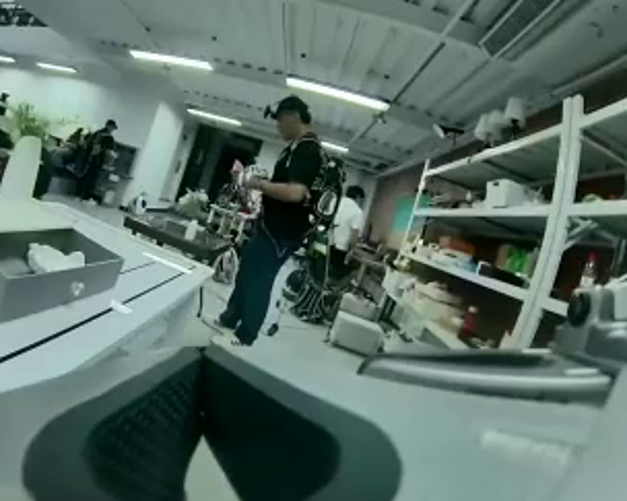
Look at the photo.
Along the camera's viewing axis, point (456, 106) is 3.67 meters out.
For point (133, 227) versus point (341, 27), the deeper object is point (341, 27).
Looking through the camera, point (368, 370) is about 0.15 meters away.
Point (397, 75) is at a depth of 3.29 meters.
